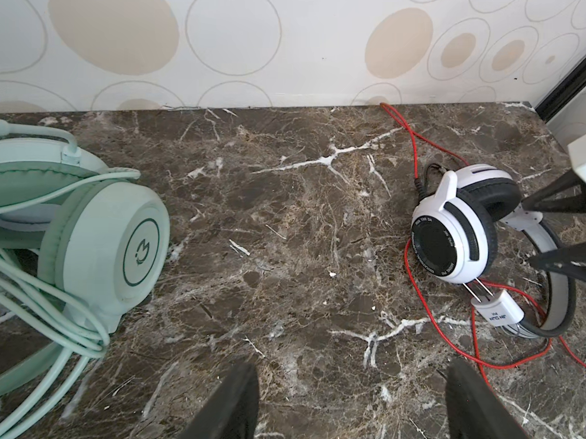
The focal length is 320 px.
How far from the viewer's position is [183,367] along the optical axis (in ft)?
1.01

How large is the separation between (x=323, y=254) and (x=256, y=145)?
6.31 inches

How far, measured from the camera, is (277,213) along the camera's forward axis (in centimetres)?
38.7

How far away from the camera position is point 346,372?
0.32 meters

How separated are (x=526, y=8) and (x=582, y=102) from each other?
29.5cm

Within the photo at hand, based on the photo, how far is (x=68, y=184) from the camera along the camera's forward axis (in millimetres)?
272

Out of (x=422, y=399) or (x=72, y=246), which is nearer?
(x=72, y=246)

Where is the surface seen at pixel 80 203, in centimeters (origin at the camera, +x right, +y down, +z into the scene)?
(-14.4, -1.2, 25.5)

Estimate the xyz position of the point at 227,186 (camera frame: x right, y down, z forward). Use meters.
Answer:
(-0.072, -0.037, 0.394)

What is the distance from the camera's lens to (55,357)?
0.828 feet

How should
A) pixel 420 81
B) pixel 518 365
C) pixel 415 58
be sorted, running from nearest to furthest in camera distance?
pixel 518 365 < pixel 415 58 < pixel 420 81

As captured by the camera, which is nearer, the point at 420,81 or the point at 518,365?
the point at 518,365

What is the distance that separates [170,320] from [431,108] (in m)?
0.48

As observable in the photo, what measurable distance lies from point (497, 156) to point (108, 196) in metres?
0.55

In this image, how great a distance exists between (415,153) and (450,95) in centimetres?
16.9

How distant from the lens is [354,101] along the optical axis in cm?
49.7

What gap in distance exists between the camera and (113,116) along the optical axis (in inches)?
16.19

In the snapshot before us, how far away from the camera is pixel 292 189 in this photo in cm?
40.5

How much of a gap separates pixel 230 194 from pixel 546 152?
57.2cm

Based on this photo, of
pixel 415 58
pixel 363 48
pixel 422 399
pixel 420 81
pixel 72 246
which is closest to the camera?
pixel 72 246

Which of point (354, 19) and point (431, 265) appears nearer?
point (431, 265)

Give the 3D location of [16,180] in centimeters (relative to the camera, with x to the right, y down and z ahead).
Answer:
(-18.6, -2.7, 26.0)

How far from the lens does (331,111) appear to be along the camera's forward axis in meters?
0.48
